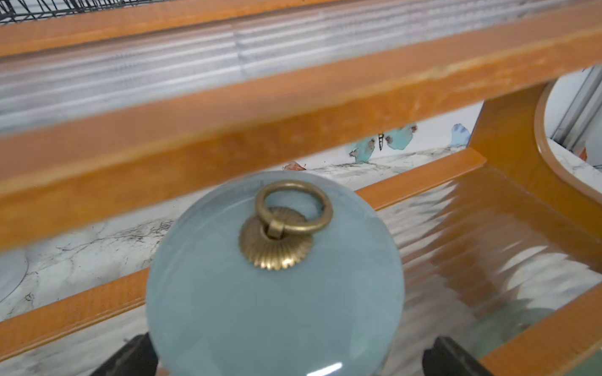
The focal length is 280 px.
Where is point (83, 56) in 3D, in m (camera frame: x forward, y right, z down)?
(0.094, -0.075, -0.042)

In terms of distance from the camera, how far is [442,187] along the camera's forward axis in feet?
0.78

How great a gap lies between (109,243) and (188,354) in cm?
40.3

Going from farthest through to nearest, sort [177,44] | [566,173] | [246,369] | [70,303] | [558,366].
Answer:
[566,173] → [70,303] → [558,366] → [177,44] → [246,369]

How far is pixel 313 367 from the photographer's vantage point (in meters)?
0.07

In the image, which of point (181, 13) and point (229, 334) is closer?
point (229, 334)

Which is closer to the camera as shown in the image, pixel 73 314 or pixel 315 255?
pixel 315 255

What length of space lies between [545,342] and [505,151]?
0.14 meters

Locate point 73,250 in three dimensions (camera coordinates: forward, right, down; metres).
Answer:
(0.383, -0.318, 0.082)

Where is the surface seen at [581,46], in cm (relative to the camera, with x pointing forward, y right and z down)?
(6.8, 6.4, -3.0)

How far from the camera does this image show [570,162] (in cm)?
49.5

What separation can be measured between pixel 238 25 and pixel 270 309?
9.8cm

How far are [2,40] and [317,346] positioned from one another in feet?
0.45

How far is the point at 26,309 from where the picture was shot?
324 mm

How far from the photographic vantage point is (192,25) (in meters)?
0.11

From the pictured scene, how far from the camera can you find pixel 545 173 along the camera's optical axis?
21.4cm

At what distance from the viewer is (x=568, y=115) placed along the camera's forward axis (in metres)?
0.54

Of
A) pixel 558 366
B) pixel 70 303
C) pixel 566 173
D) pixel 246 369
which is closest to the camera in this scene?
pixel 246 369

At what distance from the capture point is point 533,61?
0.06 metres

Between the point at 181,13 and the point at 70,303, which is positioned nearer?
the point at 181,13

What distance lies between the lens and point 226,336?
7.1 cm

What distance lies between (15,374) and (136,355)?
0.454 ft
